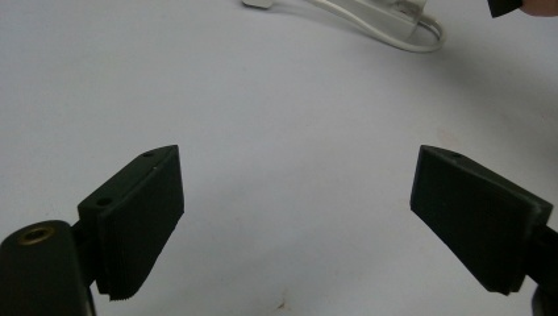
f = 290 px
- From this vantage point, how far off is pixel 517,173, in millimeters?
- 244 mm.
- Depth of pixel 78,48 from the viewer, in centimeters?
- 23.2 cm.
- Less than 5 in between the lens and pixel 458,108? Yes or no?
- No.
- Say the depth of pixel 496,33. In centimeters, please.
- 37.8 cm.
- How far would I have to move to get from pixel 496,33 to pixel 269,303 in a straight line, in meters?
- 0.444 m.
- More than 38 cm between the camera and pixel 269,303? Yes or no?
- No.
